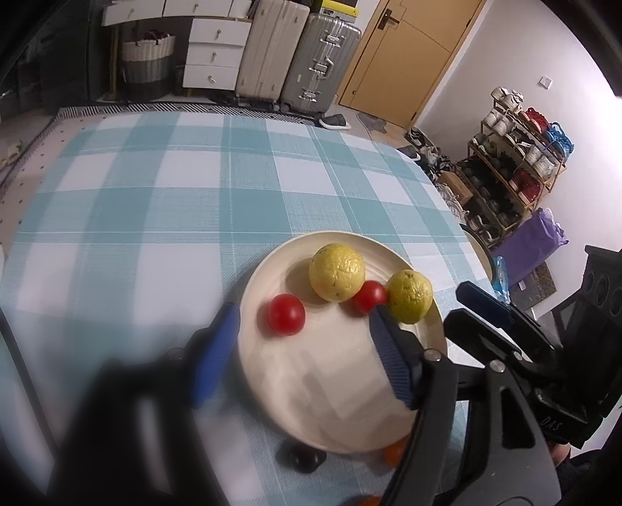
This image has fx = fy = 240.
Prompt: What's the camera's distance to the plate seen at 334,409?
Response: Approximately 18.5 cm.

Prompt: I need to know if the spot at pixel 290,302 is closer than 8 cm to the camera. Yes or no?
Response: No.

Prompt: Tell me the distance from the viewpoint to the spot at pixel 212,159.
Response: Approximately 32.9 cm.

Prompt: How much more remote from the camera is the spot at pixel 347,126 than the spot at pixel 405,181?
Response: Approximately 147.8 cm.

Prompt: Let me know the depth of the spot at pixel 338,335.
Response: Approximately 23.2 cm.

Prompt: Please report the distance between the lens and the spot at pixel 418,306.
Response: Approximately 23.1 cm.

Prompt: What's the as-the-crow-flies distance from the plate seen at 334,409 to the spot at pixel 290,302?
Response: Approximately 11.3 cm.

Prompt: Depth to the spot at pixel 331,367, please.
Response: Approximately 21.0 cm.

